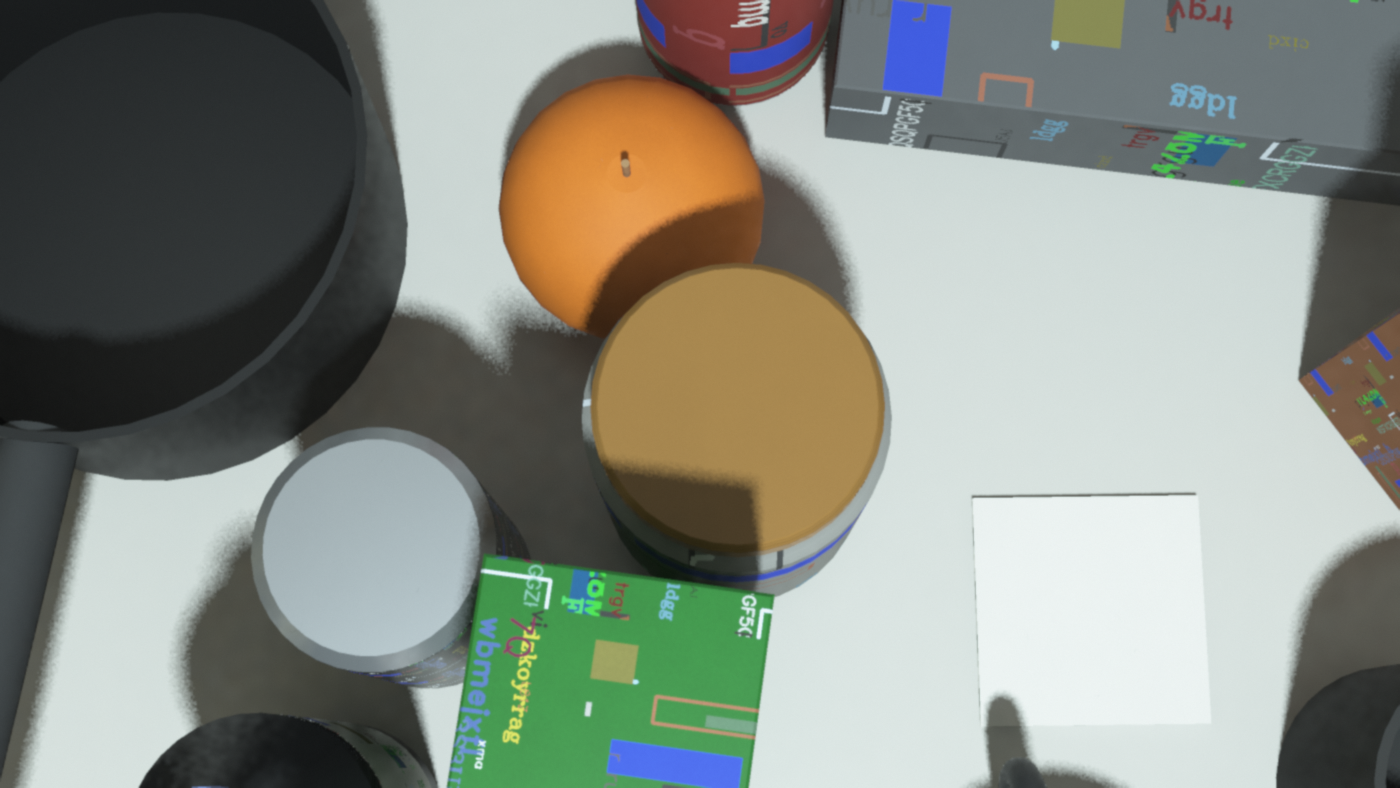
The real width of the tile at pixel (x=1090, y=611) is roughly 2.9 in.
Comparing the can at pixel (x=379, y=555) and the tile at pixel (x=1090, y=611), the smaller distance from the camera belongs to the can.
